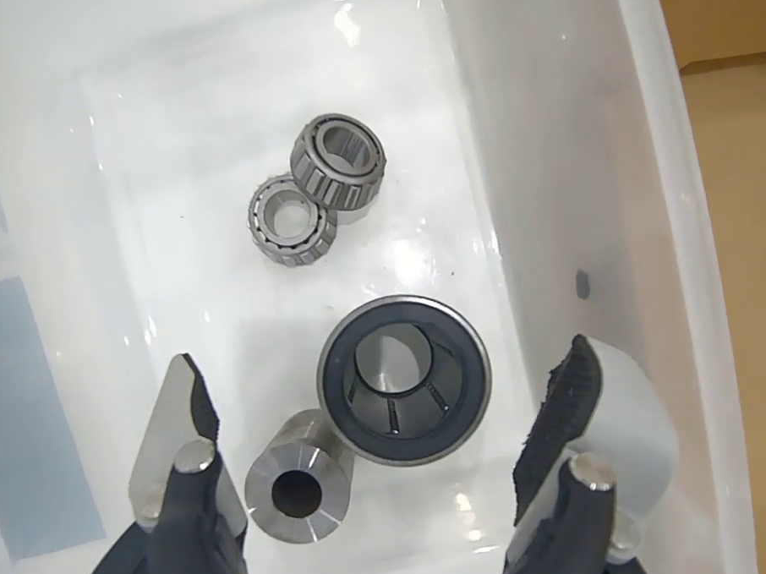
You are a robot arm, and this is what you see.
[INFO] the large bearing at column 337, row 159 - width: 35 millimeters
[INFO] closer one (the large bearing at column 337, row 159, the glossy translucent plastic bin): The large bearing
